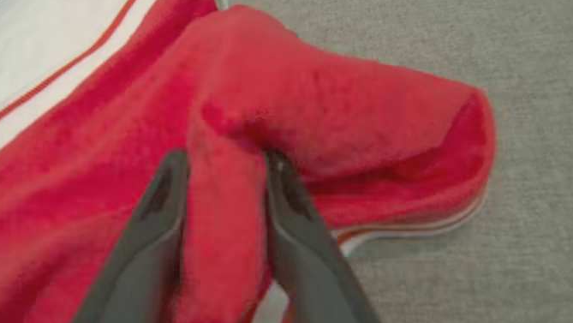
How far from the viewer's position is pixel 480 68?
0.16 meters

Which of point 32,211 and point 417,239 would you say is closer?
point 32,211

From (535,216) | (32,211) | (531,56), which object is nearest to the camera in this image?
(32,211)

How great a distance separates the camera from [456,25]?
0.17m

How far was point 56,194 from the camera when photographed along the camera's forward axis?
0.11m

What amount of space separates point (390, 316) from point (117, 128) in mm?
92

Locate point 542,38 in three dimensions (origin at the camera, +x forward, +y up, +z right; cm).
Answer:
(16.4, 4.4, 9.1)

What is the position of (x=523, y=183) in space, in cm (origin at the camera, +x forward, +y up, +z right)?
(13.4, -0.6, 6.8)

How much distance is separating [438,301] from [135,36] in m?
0.12

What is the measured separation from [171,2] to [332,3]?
0.08m

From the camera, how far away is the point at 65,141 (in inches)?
4.66

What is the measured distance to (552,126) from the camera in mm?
143

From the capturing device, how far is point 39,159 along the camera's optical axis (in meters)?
0.11

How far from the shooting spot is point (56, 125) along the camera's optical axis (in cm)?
11.9

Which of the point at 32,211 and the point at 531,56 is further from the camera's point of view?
the point at 531,56

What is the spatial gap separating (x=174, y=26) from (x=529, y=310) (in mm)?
132

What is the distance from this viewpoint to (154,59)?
0.14m

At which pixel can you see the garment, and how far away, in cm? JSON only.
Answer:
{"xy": [77, 128], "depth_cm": 12.1}
